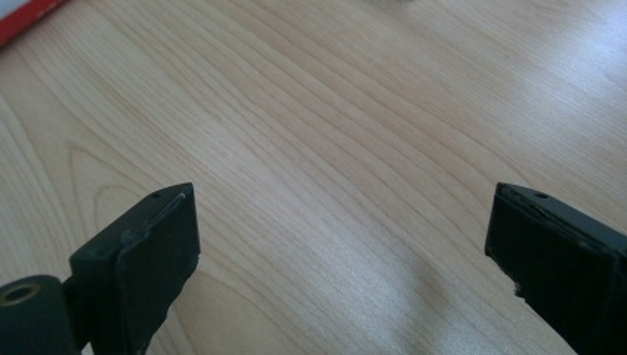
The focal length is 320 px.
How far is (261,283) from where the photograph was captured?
11.7cm

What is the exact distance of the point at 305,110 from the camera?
0.523ft

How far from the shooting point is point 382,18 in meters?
0.200

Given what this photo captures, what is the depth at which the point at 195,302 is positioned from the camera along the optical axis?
11.3 centimetres

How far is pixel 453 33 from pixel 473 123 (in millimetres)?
71

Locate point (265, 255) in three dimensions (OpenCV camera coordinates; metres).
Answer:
(-0.018, 0.030, 0.122)

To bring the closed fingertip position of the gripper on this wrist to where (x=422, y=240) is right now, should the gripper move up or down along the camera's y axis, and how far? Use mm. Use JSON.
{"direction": "down", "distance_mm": 19}

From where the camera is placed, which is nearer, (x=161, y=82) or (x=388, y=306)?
(x=388, y=306)

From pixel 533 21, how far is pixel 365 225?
18.5cm

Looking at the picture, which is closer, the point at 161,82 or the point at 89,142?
the point at 89,142

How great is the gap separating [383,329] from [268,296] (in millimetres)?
42

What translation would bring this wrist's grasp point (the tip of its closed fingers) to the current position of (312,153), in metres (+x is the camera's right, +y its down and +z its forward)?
(-0.009, -0.017, 0.034)

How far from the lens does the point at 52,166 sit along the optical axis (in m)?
0.138

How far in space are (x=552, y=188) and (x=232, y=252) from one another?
140 millimetres

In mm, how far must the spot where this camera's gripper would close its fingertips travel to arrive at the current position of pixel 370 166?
38

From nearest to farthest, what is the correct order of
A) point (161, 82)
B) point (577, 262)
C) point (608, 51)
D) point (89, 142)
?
point (577, 262) < point (89, 142) < point (161, 82) < point (608, 51)

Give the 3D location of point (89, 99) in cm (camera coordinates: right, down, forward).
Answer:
(-11.1, -3.8, 15.8)

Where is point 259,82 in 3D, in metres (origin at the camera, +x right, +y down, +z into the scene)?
(-0.028, -0.050, 0.168)

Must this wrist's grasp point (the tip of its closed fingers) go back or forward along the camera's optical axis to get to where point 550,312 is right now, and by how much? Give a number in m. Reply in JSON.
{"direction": "back", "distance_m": 0.041}

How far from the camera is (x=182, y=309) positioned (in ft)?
0.364

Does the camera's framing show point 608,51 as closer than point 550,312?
No

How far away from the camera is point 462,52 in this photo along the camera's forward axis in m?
0.186

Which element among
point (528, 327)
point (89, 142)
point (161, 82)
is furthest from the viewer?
point (161, 82)

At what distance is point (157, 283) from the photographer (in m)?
0.070

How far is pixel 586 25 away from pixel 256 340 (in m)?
0.264

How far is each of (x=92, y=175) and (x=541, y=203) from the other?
16.1cm

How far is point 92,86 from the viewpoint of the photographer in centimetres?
16.3
